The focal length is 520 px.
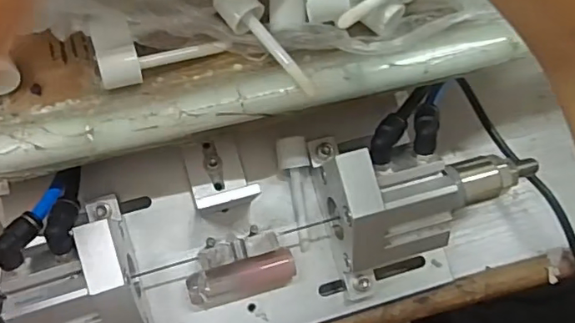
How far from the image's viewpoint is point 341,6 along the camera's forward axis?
10.83 inches

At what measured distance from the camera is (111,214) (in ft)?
1.05

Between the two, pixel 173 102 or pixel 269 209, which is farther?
pixel 269 209

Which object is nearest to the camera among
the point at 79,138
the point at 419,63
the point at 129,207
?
the point at 79,138

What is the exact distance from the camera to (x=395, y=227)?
12.42 inches

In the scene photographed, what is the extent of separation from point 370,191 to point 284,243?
0.270ft

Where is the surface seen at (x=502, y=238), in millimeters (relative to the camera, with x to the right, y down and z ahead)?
(158, 57, 397)

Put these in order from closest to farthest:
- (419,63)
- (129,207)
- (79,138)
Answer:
(79,138)
(419,63)
(129,207)

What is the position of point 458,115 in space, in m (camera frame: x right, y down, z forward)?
(0.128, -0.034, 0.408)

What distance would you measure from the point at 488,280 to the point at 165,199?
231 mm

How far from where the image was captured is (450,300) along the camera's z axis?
0.37 meters

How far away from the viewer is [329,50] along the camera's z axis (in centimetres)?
29.9

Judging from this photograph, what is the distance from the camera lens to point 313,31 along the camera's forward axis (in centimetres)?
28.3

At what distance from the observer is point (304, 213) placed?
350mm

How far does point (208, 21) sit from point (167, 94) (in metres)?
0.05

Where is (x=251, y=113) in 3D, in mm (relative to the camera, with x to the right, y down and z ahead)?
(-20, -26, 282)

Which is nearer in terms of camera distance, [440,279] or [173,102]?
[173,102]

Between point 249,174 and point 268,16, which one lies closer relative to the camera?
point 268,16

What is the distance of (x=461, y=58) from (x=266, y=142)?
0.427ft

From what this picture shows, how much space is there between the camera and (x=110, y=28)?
282 mm

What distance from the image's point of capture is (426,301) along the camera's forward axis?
36.7 centimetres

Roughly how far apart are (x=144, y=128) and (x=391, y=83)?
137 millimetres

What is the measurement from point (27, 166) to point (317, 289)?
0.642 ft
